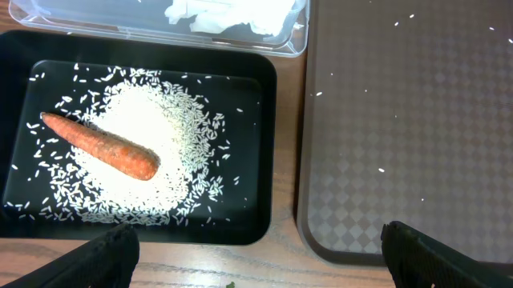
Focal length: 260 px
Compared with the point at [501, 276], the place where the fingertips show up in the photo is higher.
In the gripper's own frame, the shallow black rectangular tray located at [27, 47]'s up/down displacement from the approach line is 0.045 meters up.
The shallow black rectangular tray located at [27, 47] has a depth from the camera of 0.263 meters.
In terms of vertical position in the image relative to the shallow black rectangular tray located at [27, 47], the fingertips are further down.
